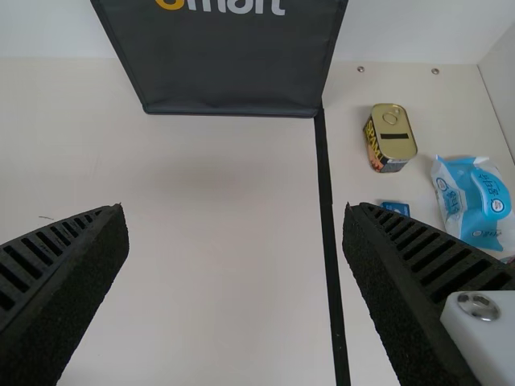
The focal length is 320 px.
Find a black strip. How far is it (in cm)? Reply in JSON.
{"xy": [323, 156], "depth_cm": 50.4}
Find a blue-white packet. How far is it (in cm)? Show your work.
Pixel: (472, 195)
Opposite edges: (463, 158), (486, 247)
Apparent size = sqrt((486 - 463)^2 + (247 - 158)^2) = 92 px
Actual size ≈ 13.3 cm
Distance from the camera = focal length * actual size / apparent size = 320 * 13.3 / 92 = 46.3 cm
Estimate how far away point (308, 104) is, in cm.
51.3
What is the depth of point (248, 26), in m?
0.392
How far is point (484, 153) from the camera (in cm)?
51.4
